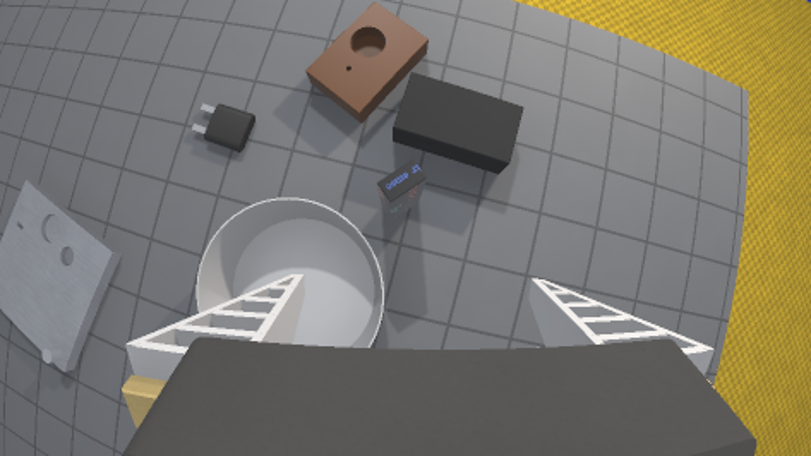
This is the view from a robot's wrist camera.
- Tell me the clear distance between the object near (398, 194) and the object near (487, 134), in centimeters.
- 3.7 centimeters
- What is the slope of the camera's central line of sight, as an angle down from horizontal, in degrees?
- 85°
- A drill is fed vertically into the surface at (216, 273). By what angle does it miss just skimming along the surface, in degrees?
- 8°
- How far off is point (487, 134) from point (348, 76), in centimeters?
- 13.4 centimeters
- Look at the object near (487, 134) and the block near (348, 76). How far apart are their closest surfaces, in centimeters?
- 1.3 centimeters
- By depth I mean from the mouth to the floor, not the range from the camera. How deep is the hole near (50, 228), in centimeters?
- 0.7 centimeters
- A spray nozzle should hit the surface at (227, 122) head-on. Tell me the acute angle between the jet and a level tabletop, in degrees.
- 90°
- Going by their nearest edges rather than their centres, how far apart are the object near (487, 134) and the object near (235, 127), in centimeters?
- 13.5 centimeters
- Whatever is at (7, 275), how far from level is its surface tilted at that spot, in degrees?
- 0°
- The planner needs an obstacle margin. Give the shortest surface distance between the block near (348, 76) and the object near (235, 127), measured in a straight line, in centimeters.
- 6.2 centimeters
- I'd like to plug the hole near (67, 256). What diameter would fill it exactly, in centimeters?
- 2.0 centimeters
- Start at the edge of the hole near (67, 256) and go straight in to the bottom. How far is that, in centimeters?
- 0.9 centimeters
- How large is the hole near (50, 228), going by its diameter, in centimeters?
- 3.1 centimeters
